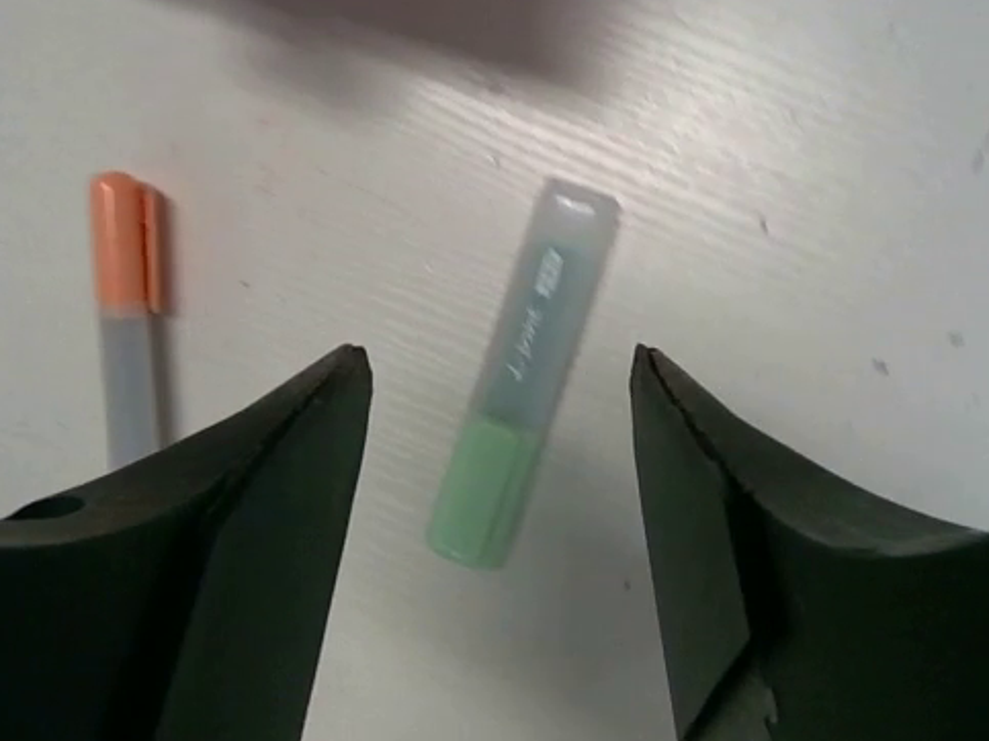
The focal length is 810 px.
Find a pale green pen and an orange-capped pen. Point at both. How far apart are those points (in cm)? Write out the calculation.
Pale green pen: pixel (576, 222), depth ≈ 24.2 cm
Orange-capped pen: pixel (125, 203), depth ≈ 24.8 cm
Difference across the image ≈ 14.0 cm
Depth difference = 24.8 - 24.2 = 0.6 cm
Total distance = √(difference across the image² + depth difference²) = √(14.0² + 0.6²) = 14.0 cm
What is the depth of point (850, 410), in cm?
23.1
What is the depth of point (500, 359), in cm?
24.7
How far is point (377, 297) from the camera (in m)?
0.25
